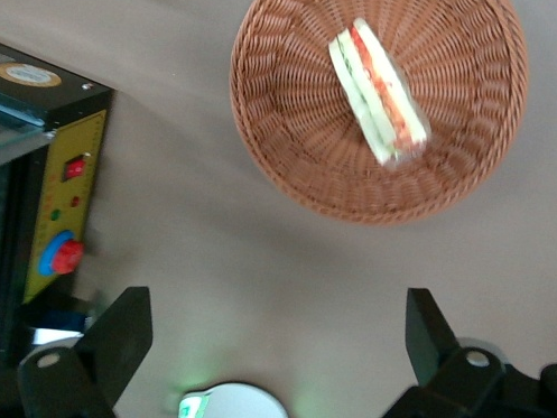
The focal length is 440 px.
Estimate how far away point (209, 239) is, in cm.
57.5
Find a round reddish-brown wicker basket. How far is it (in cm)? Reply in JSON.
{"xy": [442, 17], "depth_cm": 43.9}
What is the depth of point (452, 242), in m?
0.536
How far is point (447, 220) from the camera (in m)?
0.528
